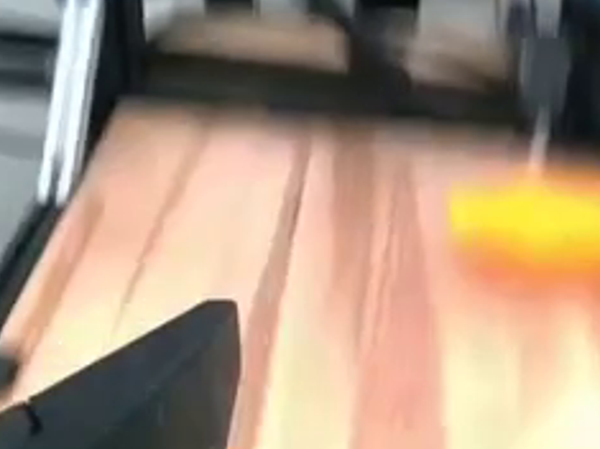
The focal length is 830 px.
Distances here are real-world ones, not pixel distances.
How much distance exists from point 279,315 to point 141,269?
8.7cm

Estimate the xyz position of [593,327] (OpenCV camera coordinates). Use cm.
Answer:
(17.1, 6.0, 47.1)

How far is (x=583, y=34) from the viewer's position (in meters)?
0.568

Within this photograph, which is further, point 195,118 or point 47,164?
point 195,118

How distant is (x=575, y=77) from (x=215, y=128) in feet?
0.873

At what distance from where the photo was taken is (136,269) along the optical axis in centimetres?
49.7

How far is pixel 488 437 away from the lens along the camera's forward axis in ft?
1.349

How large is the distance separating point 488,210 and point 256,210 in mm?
151

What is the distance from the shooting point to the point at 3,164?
56.8 centimetres

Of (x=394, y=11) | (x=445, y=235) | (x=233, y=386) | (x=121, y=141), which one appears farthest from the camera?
(x=394, y=11)

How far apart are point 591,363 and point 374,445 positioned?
0.443ft

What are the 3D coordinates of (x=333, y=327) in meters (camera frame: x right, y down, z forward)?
(0.020, 0.057, 0.466)

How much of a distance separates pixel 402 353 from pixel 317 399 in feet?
0.184

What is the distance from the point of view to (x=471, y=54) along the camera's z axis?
72.0cm

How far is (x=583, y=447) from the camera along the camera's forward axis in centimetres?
40.8

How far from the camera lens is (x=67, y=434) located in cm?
7.3

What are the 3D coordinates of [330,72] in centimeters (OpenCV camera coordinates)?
(2.6, -12.0, 65.8)

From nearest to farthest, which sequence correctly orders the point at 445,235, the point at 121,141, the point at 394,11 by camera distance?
the point at 445,235 < the point at 121,141 < the point at 394,11

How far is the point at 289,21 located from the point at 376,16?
0.177 metres

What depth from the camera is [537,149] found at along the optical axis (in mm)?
610

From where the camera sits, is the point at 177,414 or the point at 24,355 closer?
the point at 177,414

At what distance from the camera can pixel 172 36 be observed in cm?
69.7
